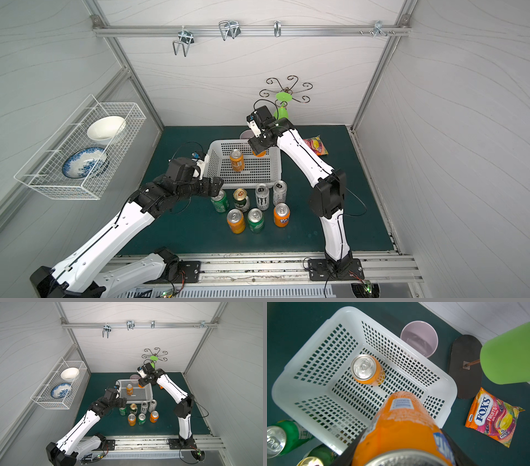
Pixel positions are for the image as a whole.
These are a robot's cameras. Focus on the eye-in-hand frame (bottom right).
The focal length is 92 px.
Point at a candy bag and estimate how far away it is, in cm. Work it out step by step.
Pixel: (493, 416)
Edge pixels: (486, 434), (502, 401)
Size in the image = √((502 - 486)² + (434 - 401)²) = 37 px
Physical size ≈ 12.1 cm
Depth = focal length × physical size / size in the image = 92 × 12.1 / 37 = 30.1 cm
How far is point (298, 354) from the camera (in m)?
0.198
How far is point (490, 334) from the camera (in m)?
0.315
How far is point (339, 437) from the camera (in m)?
0.204
